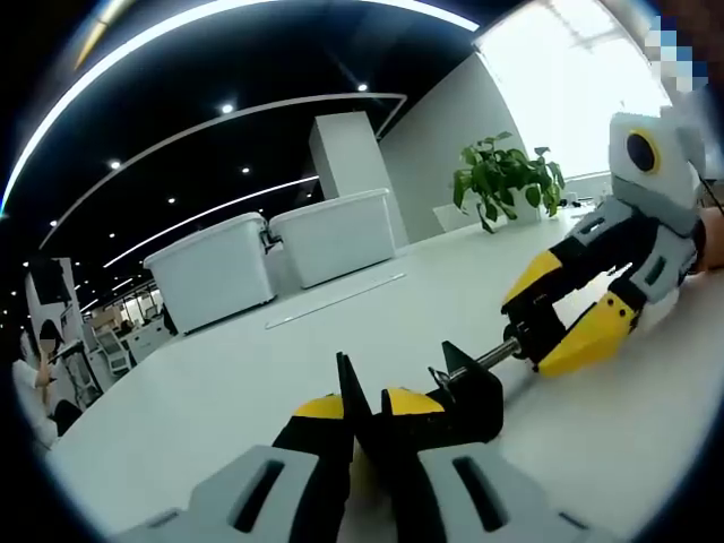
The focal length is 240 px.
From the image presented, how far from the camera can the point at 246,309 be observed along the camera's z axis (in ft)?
2.311

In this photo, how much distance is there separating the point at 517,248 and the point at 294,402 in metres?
0.455

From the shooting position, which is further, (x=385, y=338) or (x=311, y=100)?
(x=311, y=100)

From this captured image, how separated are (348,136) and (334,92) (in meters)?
0.693

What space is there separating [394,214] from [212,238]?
8.467 ft

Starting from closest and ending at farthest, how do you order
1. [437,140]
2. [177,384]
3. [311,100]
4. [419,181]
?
[177,384]
[311,100]
[437,140]
[419,181]

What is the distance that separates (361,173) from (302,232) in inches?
98.66

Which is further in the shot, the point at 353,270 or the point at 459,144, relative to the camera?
the point at 459,144

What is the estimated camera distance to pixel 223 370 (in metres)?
0.256

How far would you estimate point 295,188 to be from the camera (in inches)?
197.61

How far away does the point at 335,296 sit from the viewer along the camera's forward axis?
0.500 metres

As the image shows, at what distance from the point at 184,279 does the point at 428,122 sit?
3.566 metres

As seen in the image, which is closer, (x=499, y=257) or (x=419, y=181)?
(x=499, y=257)

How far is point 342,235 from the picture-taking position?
750 mm

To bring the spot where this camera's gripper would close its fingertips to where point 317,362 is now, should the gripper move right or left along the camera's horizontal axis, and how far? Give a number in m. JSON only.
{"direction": "left", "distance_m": 0.049}

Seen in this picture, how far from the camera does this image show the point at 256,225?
2.199ft

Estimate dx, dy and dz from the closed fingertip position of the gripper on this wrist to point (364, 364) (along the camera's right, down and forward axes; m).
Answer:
(-0.002, 0.025, 0.070)

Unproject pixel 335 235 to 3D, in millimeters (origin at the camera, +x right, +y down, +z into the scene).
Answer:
(-108, -126, 740)

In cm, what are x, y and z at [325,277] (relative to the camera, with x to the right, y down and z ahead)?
(-14.2, 0.5, 75.8)

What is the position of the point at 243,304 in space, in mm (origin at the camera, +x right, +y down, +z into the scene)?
(-392, 90, 668)

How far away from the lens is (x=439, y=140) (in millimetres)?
2895

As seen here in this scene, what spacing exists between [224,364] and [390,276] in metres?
0.379

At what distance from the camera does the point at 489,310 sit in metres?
0.214

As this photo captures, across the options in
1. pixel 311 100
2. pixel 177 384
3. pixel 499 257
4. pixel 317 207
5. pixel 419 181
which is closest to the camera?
pixel 177 384

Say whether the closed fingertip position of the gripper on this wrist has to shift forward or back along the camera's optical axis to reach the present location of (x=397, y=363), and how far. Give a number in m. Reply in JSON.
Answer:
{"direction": "forward", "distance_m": 0.057}

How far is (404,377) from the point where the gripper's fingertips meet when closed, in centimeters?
5.0

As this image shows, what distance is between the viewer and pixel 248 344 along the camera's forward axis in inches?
13.45
